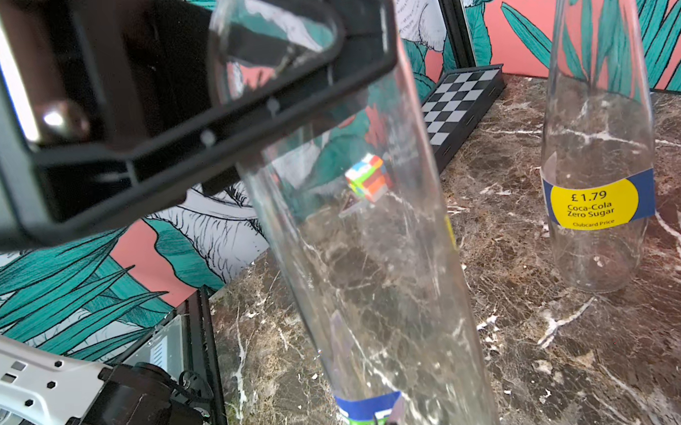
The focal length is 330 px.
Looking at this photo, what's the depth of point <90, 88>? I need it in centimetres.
7.0 cm
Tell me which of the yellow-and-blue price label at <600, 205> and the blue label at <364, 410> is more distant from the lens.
the yellow-and-blue price label
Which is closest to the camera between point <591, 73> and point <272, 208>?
point <272, 208>
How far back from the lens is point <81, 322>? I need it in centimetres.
64.2 cm
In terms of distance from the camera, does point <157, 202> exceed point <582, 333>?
nope
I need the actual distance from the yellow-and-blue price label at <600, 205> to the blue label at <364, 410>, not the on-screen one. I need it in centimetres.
23.1 cm
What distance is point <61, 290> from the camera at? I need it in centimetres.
61.2 cm
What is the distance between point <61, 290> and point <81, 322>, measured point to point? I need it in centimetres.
7.0 cm
